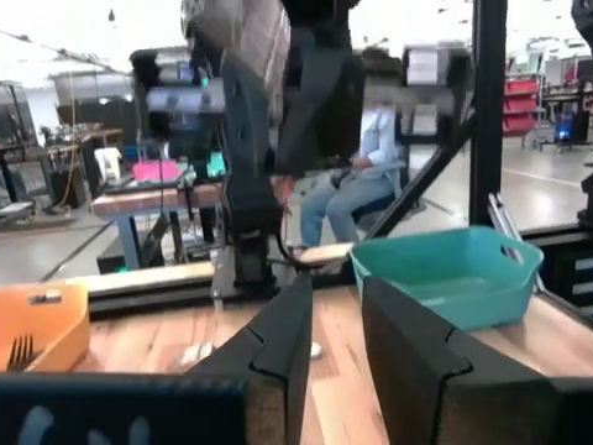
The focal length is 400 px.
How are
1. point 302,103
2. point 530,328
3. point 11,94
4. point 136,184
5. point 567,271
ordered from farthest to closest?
point 11,94, point 136,184, point 567,271, point 530,328, point 302,103

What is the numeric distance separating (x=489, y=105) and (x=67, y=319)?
2.052 ft

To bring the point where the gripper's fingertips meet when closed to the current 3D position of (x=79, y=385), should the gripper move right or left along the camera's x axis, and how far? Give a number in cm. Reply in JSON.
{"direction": "left", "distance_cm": 3.1}

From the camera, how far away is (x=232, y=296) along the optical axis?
0.56 metres

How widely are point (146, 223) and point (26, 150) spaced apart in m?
4.07

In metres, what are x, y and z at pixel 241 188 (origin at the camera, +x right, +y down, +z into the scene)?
(-0.074, -0.046, 0.543)

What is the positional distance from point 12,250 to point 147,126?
14.422 ft

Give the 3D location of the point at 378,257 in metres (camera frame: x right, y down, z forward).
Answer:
(0.111, 0.048, 0.538)

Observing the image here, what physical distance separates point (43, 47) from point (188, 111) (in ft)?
19.48

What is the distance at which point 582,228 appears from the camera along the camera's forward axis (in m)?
0.67

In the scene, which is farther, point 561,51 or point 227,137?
point 561,51

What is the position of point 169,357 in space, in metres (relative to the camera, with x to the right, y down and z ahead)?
(-0.146, 0.156, 0.462)

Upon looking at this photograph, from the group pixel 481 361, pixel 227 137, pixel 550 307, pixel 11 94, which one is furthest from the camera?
pixel 11 94

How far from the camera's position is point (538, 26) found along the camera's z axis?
4.95 metres

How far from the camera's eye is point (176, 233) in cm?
257.3

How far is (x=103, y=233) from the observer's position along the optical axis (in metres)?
4.07

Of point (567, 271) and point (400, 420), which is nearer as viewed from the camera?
point (400, 420)

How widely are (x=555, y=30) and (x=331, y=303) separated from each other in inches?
238.35

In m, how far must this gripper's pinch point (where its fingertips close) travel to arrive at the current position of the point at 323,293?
0.48

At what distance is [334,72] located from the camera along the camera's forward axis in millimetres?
197

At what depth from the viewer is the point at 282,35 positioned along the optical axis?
0.22 meters

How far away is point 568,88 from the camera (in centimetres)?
515.7

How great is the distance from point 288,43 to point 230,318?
15.71 inches

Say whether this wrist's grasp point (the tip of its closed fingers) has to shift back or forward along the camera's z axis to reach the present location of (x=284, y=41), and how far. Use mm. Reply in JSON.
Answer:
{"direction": "forward", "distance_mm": 111}

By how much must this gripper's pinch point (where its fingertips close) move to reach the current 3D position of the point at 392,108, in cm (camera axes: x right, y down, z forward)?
(4.1, -8.3, 11.2)

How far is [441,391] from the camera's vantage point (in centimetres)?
5.8

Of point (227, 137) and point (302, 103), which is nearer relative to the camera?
point (302, 103)
